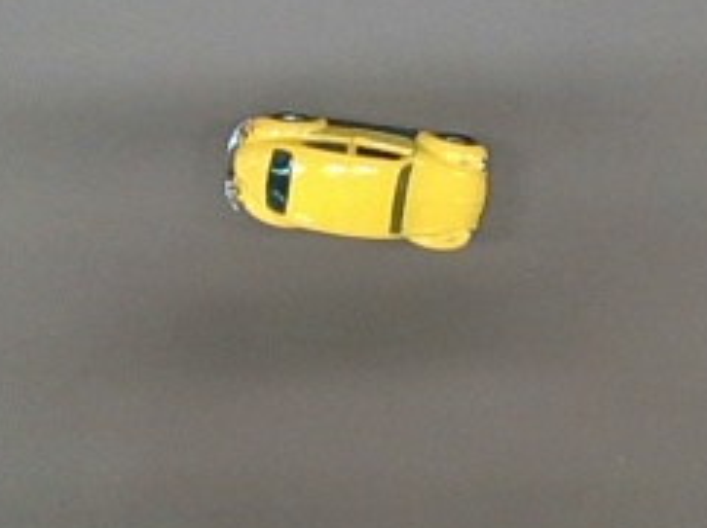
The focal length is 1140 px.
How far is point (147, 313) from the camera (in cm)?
50.6
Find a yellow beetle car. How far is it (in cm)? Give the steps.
Position in the image: (343, 179)
Opposite edges: (229, 165), (487, 196)
Apparent size = sqrt((487 - 229)^2 + (196 - 165)^2) = 260 px
Physical size ≈ 10.7 cm
Distance from the camera = focal length * physical size / apparent size = 1140 * 10.7 / 260 = 46.9 cm
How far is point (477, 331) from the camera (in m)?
0.512
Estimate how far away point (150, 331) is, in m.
0.508
